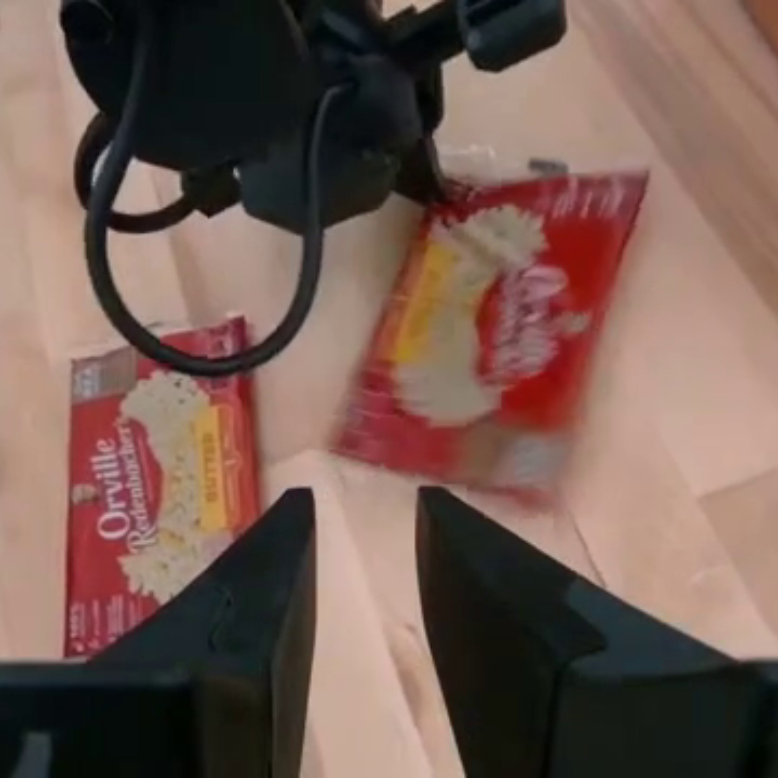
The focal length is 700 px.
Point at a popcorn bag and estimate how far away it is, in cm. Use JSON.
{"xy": [463, 409], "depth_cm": 30.8}
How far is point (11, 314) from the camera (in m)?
0.432
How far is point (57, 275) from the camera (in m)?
0.429
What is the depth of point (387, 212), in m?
0.368
